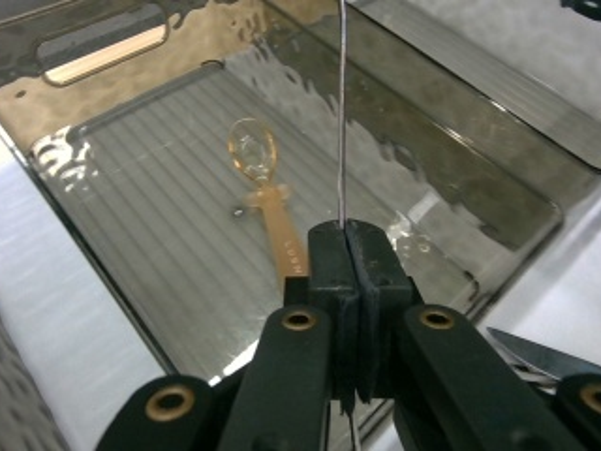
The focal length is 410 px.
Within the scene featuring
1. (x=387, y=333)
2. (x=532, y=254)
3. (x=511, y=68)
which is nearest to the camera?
(x=387, y=333)

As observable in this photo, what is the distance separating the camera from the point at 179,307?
21.3 cm

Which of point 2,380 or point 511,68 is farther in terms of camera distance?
point 511,68

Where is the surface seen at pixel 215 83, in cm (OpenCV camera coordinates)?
(-6.3, -10.5, 30.3)

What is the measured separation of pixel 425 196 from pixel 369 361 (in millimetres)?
160

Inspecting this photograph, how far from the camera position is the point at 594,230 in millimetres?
249

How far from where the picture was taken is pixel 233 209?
0.807 ft

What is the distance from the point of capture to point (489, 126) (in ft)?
0.667

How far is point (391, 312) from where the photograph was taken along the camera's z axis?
0.077 metres

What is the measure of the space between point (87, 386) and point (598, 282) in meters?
0.278

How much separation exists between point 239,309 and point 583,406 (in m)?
0.175

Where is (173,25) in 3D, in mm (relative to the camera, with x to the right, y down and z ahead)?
(-86, -136, 277)

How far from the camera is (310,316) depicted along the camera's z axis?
2.80 inches

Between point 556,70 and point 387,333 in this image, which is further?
point 556,70

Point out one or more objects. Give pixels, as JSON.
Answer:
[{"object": "handle", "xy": [340, 113]}]

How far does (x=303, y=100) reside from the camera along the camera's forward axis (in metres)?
0.261

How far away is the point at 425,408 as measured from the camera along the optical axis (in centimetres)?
6.3

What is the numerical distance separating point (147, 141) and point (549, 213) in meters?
0.236
